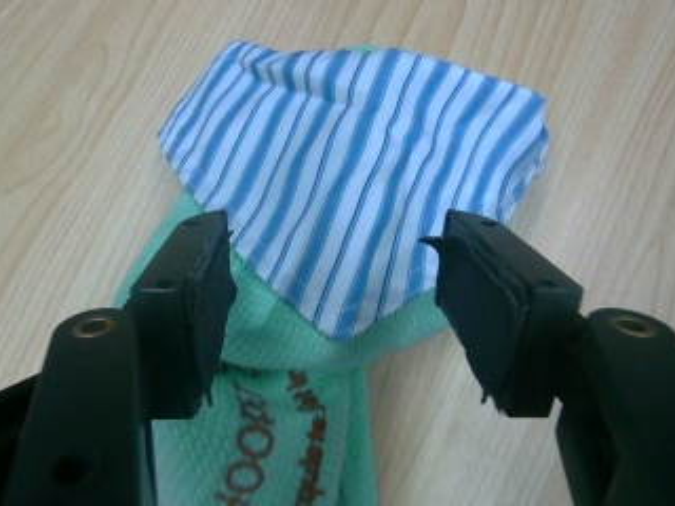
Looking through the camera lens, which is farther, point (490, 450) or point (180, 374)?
point (490, 450)

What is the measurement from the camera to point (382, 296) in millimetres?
128

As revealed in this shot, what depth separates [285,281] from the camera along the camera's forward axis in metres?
0.122

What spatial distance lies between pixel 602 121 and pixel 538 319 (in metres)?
0.141

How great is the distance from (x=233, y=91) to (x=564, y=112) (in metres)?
0.127

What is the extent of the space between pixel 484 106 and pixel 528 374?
101 millimetres

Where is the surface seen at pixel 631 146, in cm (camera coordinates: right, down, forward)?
(11.1, -4.0, 18.1)

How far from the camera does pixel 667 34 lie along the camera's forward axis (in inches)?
7.59

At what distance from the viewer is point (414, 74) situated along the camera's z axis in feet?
0.491

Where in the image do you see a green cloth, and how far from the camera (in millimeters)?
(279,422), 117 millimeters

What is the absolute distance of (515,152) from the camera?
15.2 centimetres

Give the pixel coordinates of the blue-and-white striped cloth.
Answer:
(363,178)

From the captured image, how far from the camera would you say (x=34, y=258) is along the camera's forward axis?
0.561 feet

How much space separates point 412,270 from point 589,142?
10.1 centimetres

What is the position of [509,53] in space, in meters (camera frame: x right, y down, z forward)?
(0.070, -0.081, 0.191)

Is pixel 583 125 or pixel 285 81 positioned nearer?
pixel 285 81

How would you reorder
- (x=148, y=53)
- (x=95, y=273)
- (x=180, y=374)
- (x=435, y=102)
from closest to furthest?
1. (x=180, y=374)
2. (x=435, y=102)
3. (x=95, y=273)
4. (x=148, y=53)

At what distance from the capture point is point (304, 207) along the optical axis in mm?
133

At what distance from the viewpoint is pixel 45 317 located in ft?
0.543
